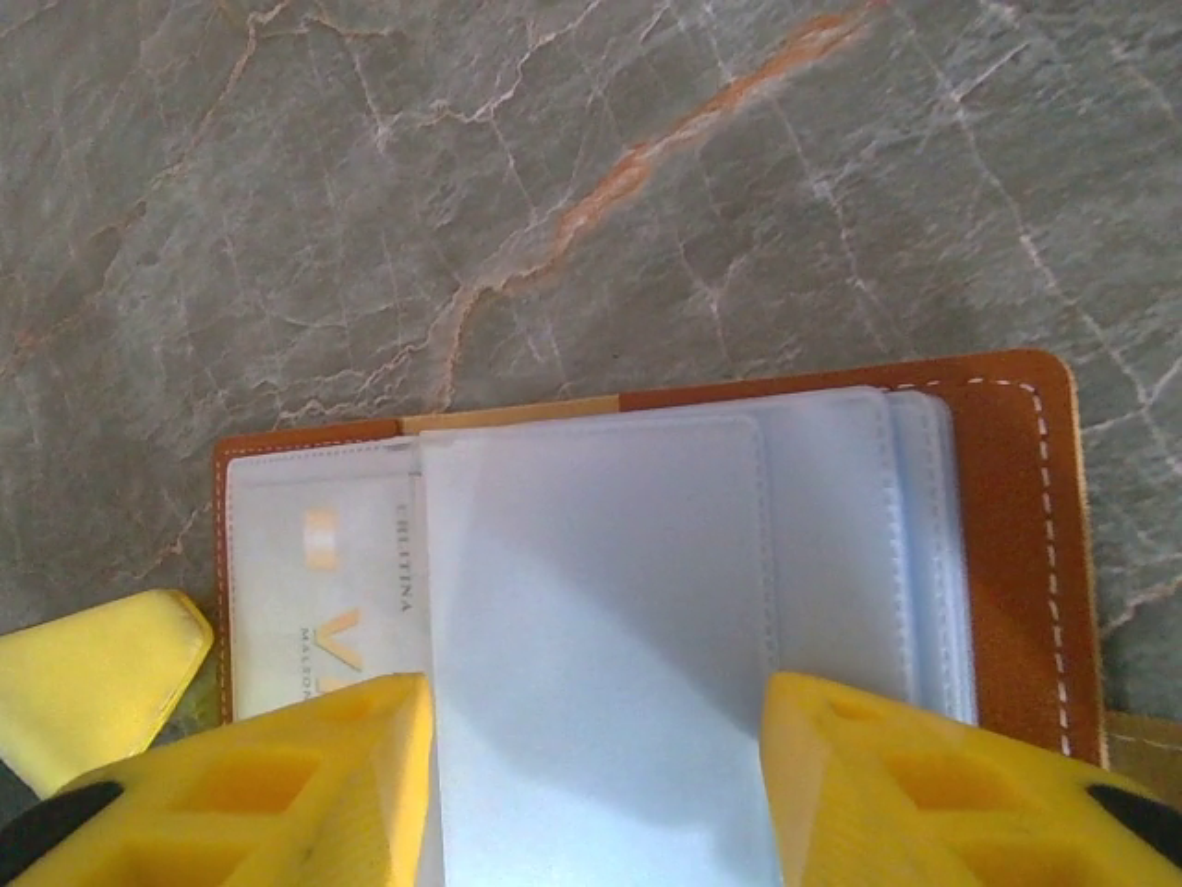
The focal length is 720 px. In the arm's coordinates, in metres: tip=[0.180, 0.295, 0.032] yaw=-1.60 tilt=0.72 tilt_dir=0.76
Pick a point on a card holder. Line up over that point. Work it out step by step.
Card holder: pixel (1025, 555)
Going straight down, the gripper lands at: (629, 693)
Gap right in the image ≈ 0.047 m
Gap up in the image ≈ 0.021 m
Image right, in the arm's axes = (cos(yaw), sin(yaw)) = (cos(-1.60), sin(-1.60)) = (-0.029, -1.000)
Image up, in the arm's axes = (-sin(yaw), cos(yaw)) = (1.000, -0.029)
Move = gap right * image right + gap up * image up = 0.047 * (-0.029, -1.000) + 0.021 * (1.000, -0.029) = (0.020, -0.048) m
Goal = tip + move = (0.180, 0.295) + (0.020, -0.048) = (0.200, 0.247) m
Length of the move = sqrt(0.020^2 + (-0.048)^2) = 0.052 m
Lined up already (within 0.02 m)? 0.052 >= 0.02, so no
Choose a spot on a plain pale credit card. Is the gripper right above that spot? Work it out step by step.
Plain pale credit card: pixel (591, 629)
Going straight down, the gripper lands at: (629, 693)
Gap right in the image ≈ -0.006 m
Gap up in the image ≈ 0.009 m
Image right, in the arm's axes = (cos(yaw), sin(yaw)) = (cos(-1.60), sin(-1.60)) = (-0.029, -1.000)
Image up, in the arm's axes = (-sin(yaw), cos(yaw)) = (1.000, -0.029)
Move = gap right * image right + gap up * image up = -0.006 * (-0.029, -1.000) + 0.009 * (1.000, -0.029) = (0.009, 0.006) m
Goal = tip + move = (0.180, 0.295) + (0.009, 0.006) = (0.189, 0.301) m
Length of the move = sqrt(0.009^2 + 0.006^2) = 0.011 m
Lined up (within 0.02 m)? 0.011 < 0.02, so yes
